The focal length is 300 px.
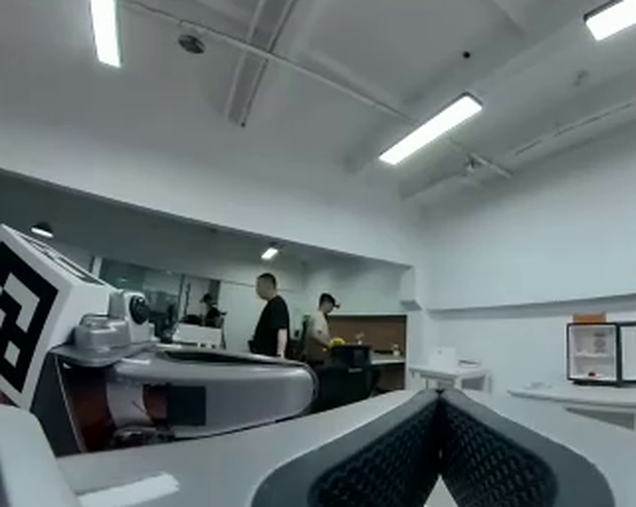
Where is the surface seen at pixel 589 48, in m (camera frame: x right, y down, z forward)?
(1.871, -1.615, 1.316)

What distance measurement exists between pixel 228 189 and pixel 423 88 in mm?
2303

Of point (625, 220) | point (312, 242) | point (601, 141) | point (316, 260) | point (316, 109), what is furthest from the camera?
point (316, 260)

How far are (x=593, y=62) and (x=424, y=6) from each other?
1.441m

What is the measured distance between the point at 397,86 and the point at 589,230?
2.312 metres

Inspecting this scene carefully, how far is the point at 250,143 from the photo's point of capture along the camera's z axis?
3.608m

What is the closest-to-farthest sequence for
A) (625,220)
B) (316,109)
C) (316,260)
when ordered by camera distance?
(625,220), (316,109), (316,260)

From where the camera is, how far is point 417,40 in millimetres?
2035

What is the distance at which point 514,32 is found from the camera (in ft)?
5.243

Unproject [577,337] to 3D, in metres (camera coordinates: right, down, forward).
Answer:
(1.886, 0.699, 1.641)

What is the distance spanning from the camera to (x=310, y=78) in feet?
9.006

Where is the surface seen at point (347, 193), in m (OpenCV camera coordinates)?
(0.363, -0.789, 3.941)

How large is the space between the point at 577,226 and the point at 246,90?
362.0 cm

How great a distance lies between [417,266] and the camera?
4.110 m

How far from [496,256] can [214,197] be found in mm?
3187

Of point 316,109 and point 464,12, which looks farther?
point 316,109

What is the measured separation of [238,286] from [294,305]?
1.055m

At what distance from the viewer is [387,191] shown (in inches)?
163.62

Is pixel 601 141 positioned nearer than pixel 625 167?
No

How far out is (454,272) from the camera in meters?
3.557

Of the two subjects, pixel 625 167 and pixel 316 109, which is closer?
pixel 625 167

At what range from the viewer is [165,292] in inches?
212.09

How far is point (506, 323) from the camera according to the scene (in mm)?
2767
